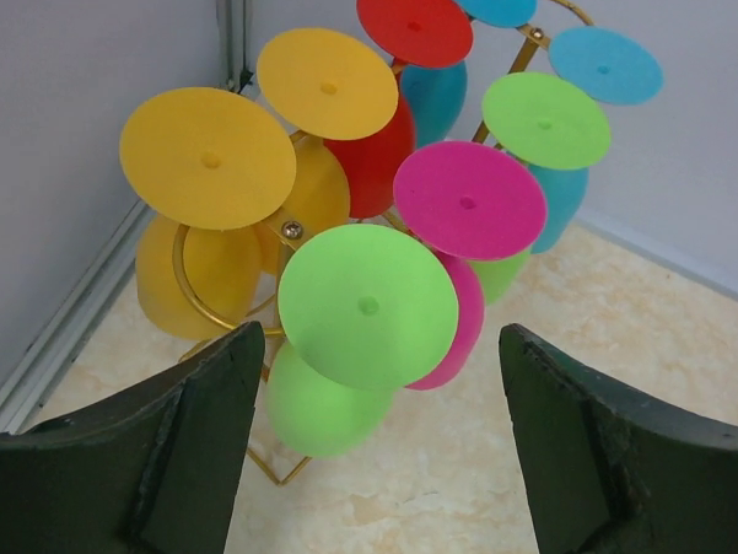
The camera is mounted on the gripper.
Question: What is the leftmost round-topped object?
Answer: a yellow capsule-like object with a flat top

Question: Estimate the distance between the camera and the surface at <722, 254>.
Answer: 69.3 centimeters.

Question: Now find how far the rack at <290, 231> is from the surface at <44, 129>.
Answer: 31.4 centimeters.

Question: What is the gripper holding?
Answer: nothing

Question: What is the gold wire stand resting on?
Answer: a beige marbled surface

